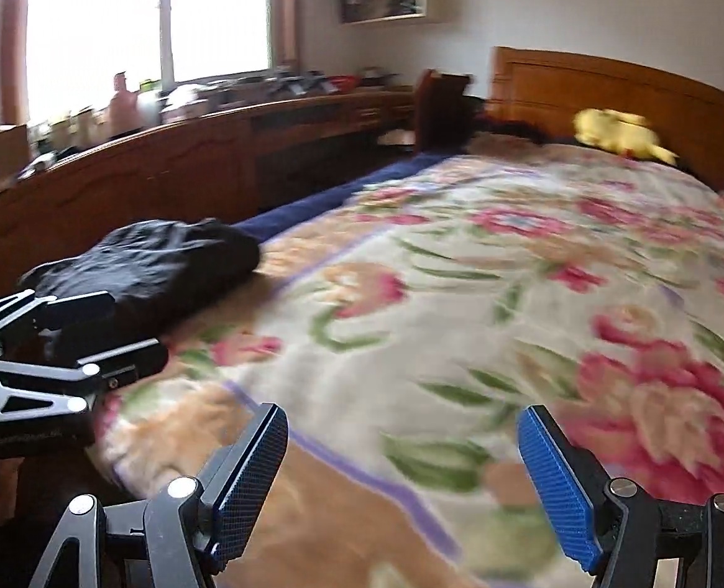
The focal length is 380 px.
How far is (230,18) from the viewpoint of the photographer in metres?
1.40

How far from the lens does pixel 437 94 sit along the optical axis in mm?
1254

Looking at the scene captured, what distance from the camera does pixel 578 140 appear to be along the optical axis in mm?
1369

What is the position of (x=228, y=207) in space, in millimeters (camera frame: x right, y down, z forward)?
(-469, -299, 1266)

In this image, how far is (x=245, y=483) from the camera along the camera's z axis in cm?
8.3

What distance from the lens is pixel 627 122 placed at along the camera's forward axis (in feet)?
4.07

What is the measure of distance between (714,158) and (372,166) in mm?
1559

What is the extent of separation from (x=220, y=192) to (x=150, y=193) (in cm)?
25.9

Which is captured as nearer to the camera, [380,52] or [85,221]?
[85,221]

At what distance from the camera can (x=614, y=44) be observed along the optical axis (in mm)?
1214

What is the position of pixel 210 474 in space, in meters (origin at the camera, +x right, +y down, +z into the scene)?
(-0.037, 0.042, 0.079)

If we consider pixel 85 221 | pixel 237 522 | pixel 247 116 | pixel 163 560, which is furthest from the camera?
pixel 247 116

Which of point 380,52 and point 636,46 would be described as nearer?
point 636,46

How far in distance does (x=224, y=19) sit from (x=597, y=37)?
1.75 m

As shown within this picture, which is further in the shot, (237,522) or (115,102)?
(115,102)

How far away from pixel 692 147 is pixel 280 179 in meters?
1.80

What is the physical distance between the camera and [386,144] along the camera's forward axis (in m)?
1.71

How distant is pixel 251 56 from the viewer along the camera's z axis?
158.1 centimetres

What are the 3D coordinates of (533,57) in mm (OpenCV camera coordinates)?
(781, -1144, 1450)

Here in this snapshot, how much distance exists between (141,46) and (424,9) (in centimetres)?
136.2

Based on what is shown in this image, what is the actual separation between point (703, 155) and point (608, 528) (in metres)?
1.88

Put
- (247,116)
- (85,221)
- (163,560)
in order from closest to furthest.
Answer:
(163,560) < (85,221) < (247,116)

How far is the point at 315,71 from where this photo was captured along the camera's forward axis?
5.934ft
